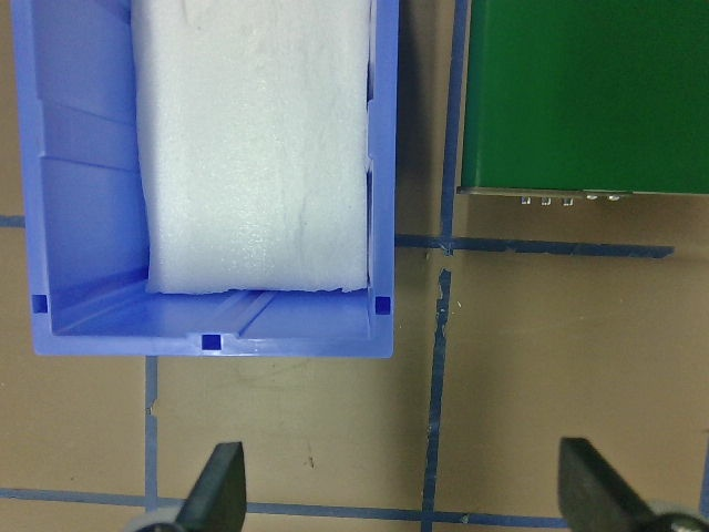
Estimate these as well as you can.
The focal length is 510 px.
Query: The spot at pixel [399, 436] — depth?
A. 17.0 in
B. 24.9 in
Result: A.
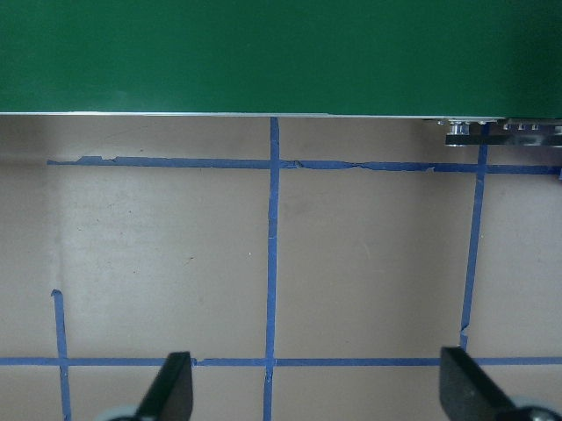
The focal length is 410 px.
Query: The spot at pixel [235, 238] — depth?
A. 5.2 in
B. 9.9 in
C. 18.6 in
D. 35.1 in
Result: C.
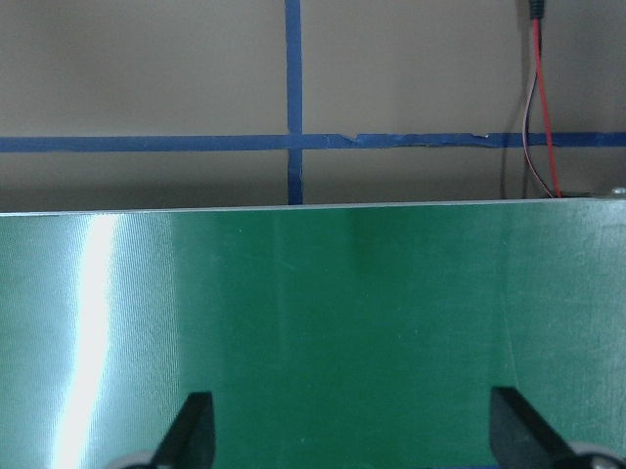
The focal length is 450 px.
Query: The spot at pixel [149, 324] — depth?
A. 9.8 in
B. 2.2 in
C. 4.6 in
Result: A.
